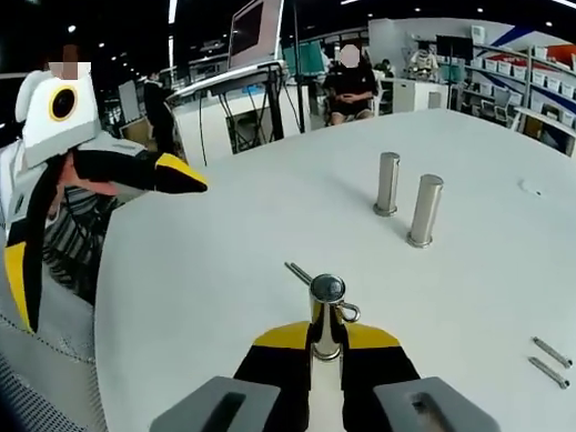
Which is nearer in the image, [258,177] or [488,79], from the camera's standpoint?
[258,177]

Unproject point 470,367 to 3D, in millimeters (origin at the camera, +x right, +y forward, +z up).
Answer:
(111, 91, -96)

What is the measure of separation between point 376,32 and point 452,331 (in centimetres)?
641.3

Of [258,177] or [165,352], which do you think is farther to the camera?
[258,177]

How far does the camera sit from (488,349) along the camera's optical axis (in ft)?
0.308

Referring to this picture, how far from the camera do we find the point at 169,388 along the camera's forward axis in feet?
0.372

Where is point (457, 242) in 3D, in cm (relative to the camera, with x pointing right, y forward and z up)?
(16.0, 18.1, -2.5)

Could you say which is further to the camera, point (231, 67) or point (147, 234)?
point (231, 67)

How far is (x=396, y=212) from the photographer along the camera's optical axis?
234 mm

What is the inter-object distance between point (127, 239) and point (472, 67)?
5.769 m

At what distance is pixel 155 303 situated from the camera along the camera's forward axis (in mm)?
178

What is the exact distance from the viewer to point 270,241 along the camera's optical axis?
8.90 inches

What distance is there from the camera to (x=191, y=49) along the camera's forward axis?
3691mm

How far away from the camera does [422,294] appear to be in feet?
0.483

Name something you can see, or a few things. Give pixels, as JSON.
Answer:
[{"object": "cotter pin", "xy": [297, 272]}]

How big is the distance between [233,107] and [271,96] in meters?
1.257

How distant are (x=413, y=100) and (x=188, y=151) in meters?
2.898

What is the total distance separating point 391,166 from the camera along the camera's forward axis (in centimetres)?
20.2
